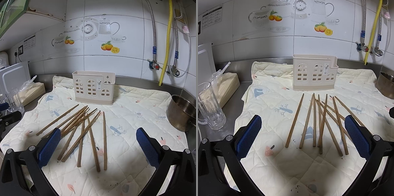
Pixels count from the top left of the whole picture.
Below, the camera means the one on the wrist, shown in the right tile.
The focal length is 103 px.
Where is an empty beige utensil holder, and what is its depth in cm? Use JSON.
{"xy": [314, 72], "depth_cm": 40.6}
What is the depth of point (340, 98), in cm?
39.9
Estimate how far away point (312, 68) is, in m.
0.396
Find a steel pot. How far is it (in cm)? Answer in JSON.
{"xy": [389, 85], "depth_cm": 38.5}
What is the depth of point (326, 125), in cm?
27.9
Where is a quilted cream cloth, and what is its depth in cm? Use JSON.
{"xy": [277, 104], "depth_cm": 35.0}
